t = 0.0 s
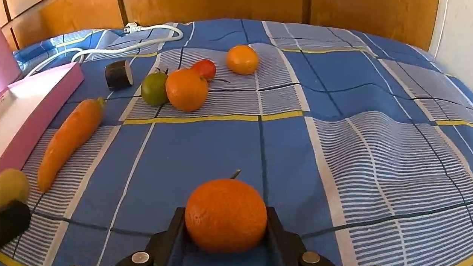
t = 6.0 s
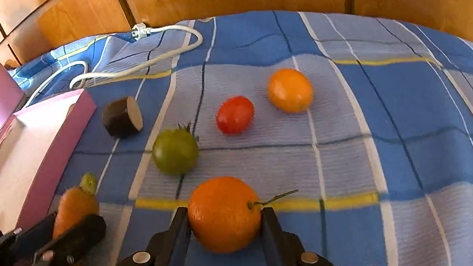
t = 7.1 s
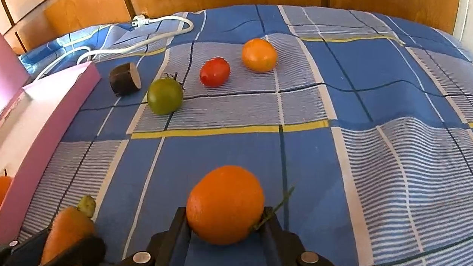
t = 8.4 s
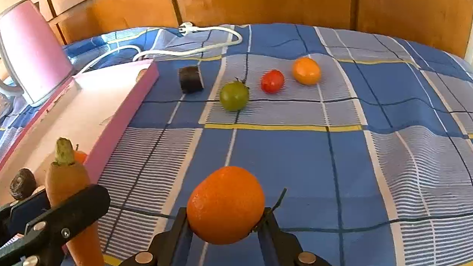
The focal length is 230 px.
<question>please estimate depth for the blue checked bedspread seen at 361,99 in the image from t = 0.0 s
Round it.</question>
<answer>around 0.20 m</answer>
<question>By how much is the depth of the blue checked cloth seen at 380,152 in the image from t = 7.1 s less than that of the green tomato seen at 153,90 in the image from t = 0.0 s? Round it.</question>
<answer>0.07 m</answer>
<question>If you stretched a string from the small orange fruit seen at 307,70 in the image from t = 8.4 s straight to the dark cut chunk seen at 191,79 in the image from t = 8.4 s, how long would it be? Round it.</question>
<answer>around 0.14 m</answer>
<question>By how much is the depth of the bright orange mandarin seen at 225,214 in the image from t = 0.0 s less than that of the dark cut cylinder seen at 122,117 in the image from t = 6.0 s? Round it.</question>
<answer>0.09 m</answer>
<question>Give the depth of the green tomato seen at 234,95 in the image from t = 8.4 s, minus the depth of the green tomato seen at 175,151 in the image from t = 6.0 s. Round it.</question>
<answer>0.09 m</answer>
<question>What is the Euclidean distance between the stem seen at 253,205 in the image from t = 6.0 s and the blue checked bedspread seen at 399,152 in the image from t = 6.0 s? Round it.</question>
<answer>around 0.12 m</answer>
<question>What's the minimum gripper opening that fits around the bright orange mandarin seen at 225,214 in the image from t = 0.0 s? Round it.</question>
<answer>around 0.04 m</answer>
